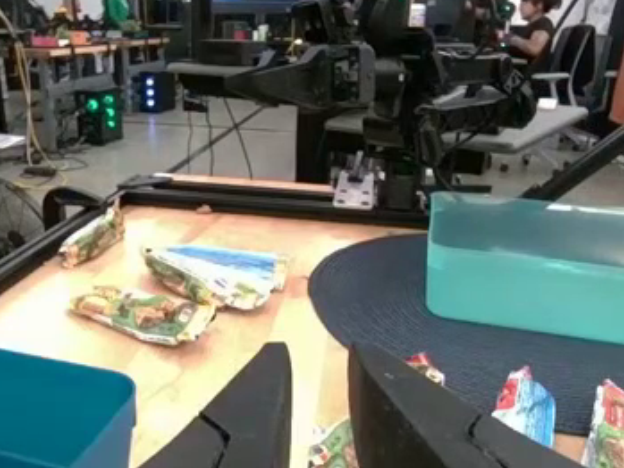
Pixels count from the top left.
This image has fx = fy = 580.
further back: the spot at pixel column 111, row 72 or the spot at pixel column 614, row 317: spot at pixel column 111, row 72
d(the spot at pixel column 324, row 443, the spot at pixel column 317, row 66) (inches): 14
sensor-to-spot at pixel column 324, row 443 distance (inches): 13
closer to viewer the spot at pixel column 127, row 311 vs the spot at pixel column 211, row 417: spot at pixel column 211, row 417
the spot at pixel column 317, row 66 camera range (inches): 22
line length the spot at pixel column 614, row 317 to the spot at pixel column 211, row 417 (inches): 18
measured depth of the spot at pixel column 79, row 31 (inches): 146
